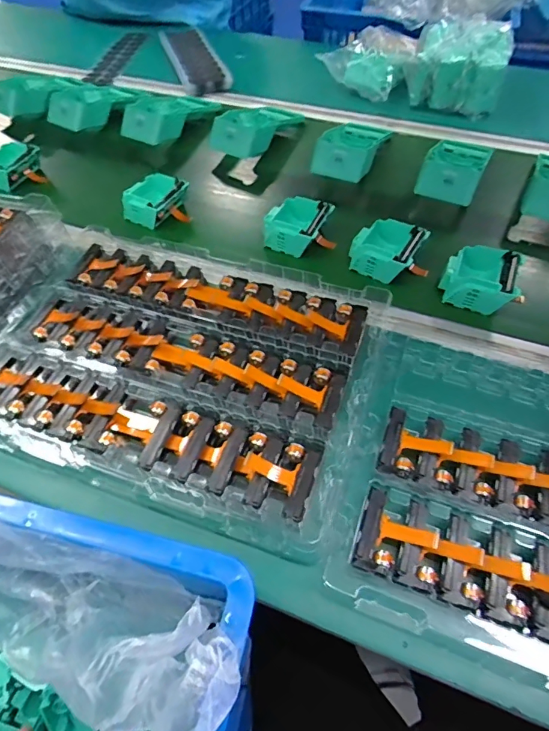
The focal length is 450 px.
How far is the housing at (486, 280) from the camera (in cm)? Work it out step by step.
Endpoints: (438, 288), (518, 288)
Actual size ≈ 9.4 cm
Size in the image = 518 - 438 = 80 px
Distance = focal length * actual size / size in the image = 450 * 9.4 / 80 = 52.9 cm
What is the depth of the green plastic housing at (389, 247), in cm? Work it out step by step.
Endpoints: (352, 240), (427, 239)
Actual size ≈ 9.3 cm
Size in the image = sqrt((427 - 352)^2 + (240 - 239)^2) = 75 px
Distance = focal length * actual size / size in the image = 450 * 9.3 / 75 = 55.8 cm
